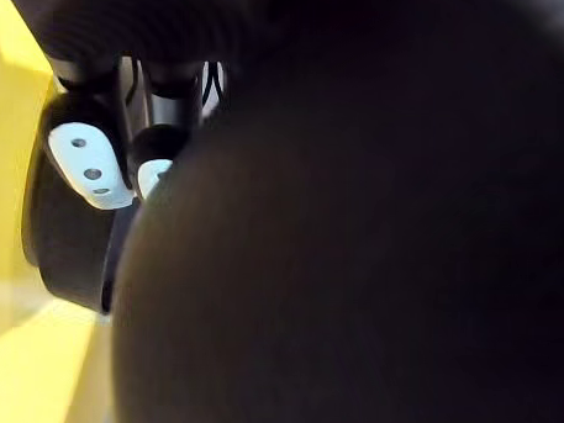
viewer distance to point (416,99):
6.5 centimeters
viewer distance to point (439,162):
6.5 centimeters
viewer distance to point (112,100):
11.8 centimeters
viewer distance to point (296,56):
7.3 centimeters
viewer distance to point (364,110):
6.9 centimeters
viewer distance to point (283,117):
7.7 centimeters
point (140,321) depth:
8.9 centimeters
